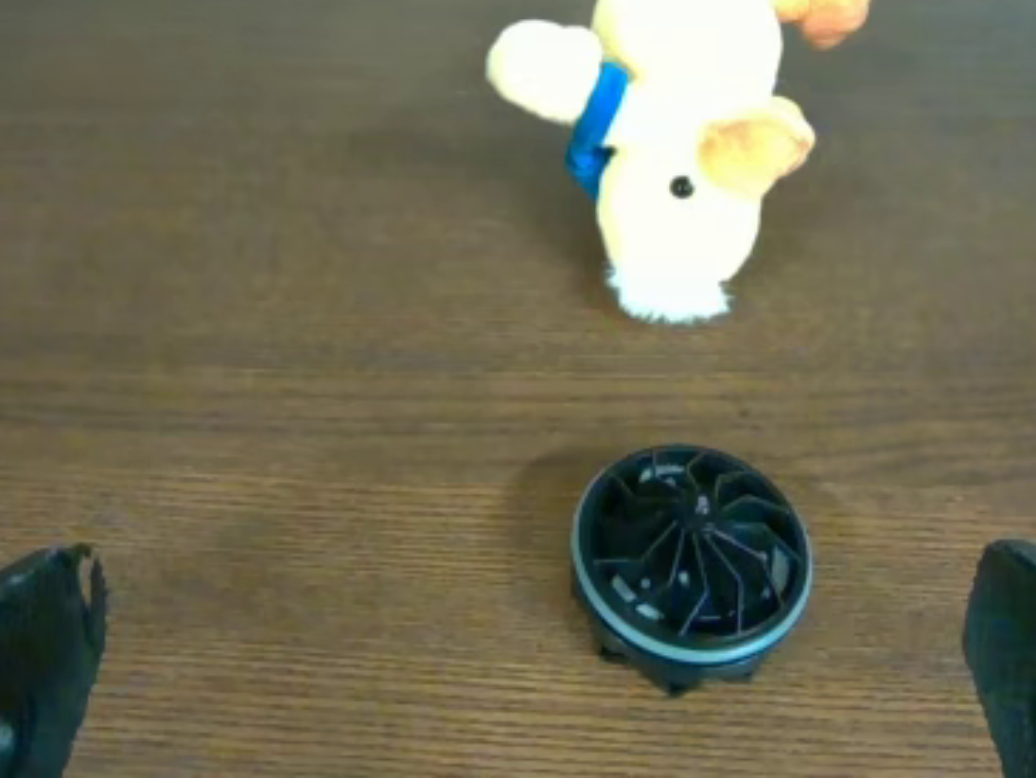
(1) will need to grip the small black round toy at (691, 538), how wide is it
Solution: about 5.2 cm
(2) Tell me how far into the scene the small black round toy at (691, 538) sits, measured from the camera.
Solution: about 19.7 cm
